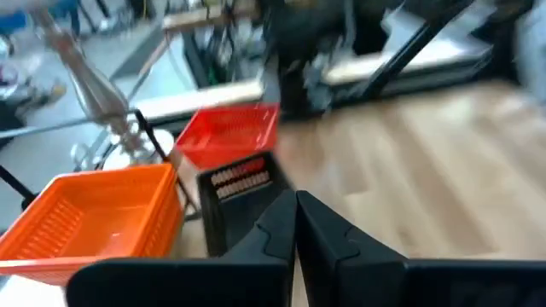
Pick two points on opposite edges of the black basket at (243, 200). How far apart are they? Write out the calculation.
Actual span ≈ 12.3 cm
Edges: (202, 217), (288, 183)
Apparent span = √((288 - 202)² + (217 - 183)²) = 92 px
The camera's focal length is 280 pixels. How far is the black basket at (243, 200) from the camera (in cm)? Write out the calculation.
Distance = focal length · actual span / apparent span = 280 · 12.3 / 92 = 37.4 cm
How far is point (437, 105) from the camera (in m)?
0.471
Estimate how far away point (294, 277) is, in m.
0.305
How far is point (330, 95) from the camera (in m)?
0.511
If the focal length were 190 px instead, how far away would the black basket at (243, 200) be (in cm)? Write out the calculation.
Distance = focal length · actual span / apparent span = 190 · 12.3 / 92 = 25.4 cm
